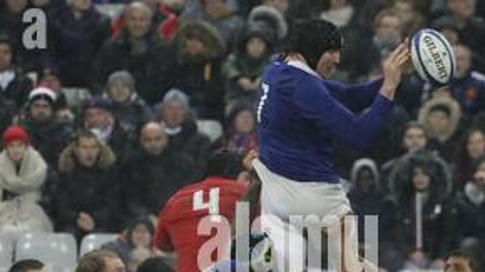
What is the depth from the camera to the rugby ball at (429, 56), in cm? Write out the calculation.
Opposite edges: (432, 29), (432, 85)
Real span parallel to the image plane ≈ 34.9 cm
Apparent span = 85 - 29 = 56 px
Focal length ≈ 2170 px
Depth = focal length · real span / apparent span = 2170 · 34.9 / 56 = 1352.4 cm
